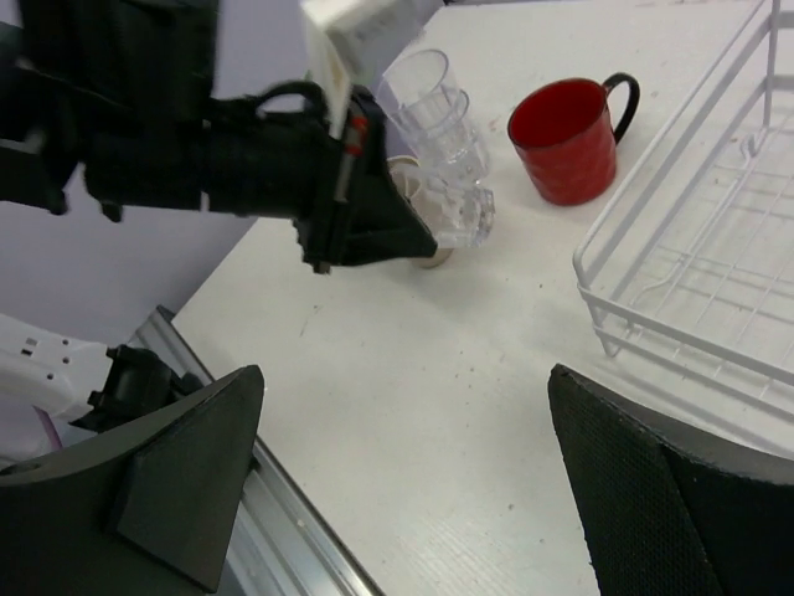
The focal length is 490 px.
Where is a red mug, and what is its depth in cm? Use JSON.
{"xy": [583, 135], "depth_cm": 40.9}
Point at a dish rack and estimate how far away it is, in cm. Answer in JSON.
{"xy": [685, 261], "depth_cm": 39.7}
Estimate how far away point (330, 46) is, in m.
0.211
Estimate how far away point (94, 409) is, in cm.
44.2
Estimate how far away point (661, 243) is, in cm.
41.5
